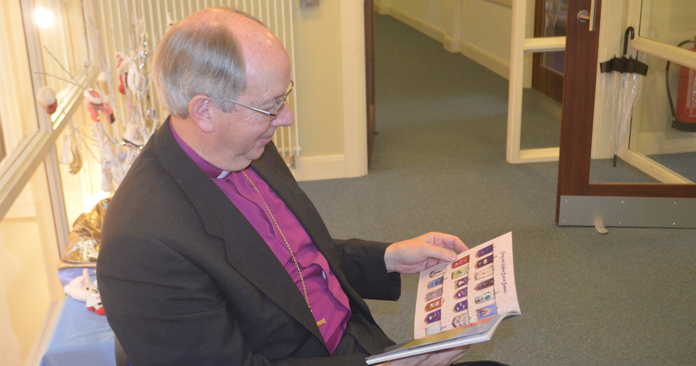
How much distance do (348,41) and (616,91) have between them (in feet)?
5.50

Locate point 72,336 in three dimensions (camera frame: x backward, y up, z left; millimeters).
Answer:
(-1890, -483, 869)

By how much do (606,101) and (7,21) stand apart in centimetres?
292

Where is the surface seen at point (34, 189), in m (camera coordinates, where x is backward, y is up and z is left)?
(-2.37, -0.02, 1.24)

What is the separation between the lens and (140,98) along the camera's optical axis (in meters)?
2.19

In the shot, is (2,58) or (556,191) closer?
(2,58)

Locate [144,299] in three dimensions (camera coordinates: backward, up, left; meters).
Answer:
(-1.06, -0.21, 0.36)

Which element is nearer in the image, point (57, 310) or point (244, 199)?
point (244, 199)

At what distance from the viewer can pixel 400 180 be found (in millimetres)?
4148

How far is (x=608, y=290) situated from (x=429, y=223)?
107cm

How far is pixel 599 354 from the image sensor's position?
230 centimetres

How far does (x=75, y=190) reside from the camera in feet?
9.63

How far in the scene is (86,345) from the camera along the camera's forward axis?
1.86 meters

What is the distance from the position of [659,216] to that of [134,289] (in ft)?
9.89

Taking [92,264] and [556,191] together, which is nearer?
[92,264]

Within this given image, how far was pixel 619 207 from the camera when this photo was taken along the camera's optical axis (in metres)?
3.26

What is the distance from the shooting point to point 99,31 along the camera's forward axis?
357 centimetres

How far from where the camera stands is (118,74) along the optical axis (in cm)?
224

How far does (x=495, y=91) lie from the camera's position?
251 inches

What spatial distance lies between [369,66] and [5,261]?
111 inches

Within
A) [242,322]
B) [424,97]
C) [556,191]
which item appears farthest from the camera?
[424,97]

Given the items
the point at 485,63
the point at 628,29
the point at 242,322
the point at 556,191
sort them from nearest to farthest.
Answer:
the point at 242,322 → the point at 628,29 → the point at 556,191 → the point at 485,63

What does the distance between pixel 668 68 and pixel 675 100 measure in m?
0.18
